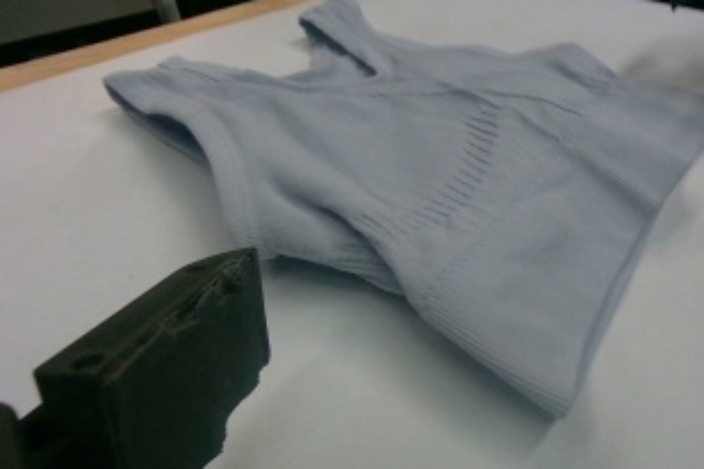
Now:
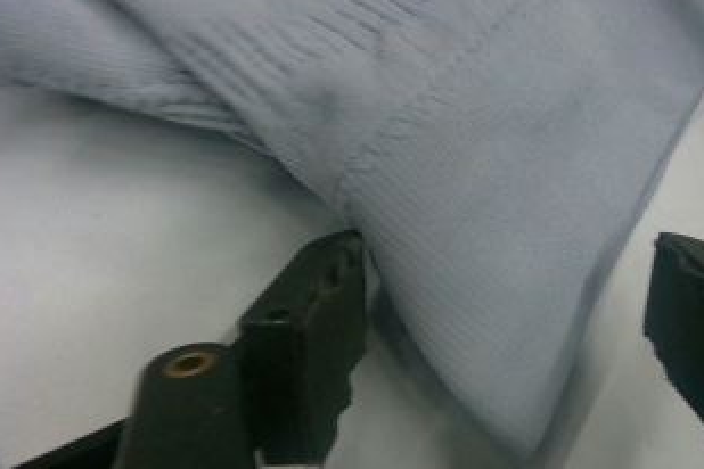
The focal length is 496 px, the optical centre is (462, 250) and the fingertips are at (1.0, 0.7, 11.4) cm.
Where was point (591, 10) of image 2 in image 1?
[564, 194]
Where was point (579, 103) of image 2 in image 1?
[561, 244]
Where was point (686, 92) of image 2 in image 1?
[630, 235]
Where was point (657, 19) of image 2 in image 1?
[605, 191]
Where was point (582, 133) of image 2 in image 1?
[564, 260]
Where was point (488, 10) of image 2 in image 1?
[504, 199]
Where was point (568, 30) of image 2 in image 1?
[551, 206]
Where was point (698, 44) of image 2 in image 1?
[632, 208]
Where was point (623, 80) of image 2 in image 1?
[588, 230]
